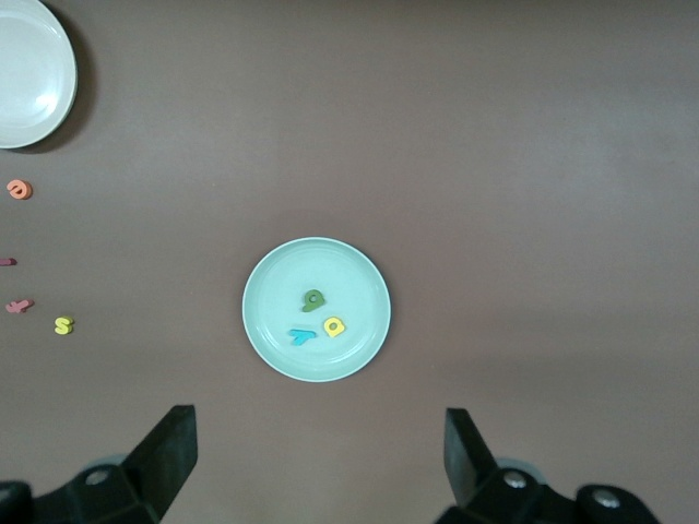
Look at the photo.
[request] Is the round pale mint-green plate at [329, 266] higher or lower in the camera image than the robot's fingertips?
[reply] Higher.
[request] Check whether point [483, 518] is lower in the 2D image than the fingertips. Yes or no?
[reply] Yes.
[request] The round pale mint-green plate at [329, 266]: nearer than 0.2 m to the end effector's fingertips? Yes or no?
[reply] No.
